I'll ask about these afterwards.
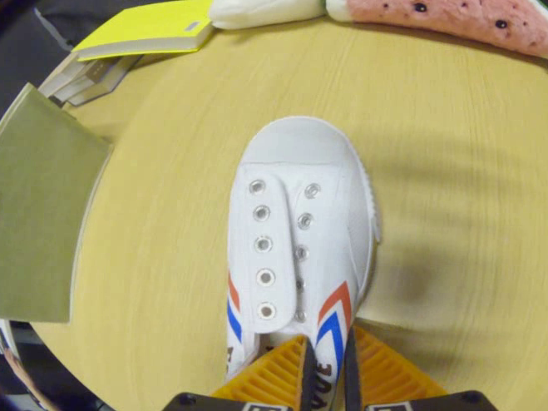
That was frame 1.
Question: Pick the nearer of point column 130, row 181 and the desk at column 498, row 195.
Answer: desk at column 498, row 195

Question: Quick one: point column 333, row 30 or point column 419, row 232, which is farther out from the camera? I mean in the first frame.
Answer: point column 333, row 30

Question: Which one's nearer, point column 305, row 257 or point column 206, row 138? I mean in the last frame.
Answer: point column 305, row 257

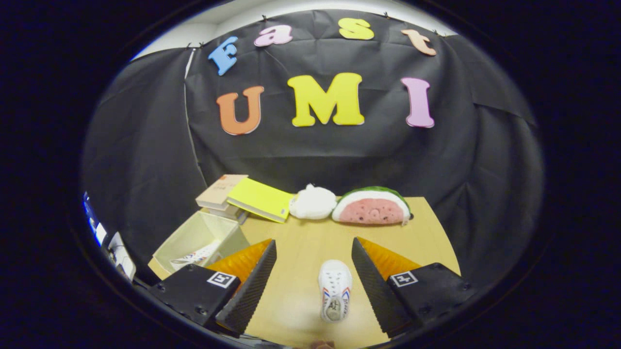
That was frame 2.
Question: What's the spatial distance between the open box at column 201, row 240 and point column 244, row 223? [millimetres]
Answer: 214

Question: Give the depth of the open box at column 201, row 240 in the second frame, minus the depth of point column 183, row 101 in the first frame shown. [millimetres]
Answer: 115

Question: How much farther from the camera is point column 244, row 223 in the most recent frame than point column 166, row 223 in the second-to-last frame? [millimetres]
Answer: 365

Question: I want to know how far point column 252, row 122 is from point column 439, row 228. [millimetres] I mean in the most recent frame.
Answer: 1027

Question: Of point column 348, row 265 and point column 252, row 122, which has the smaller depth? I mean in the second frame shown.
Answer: point column 348, row 265

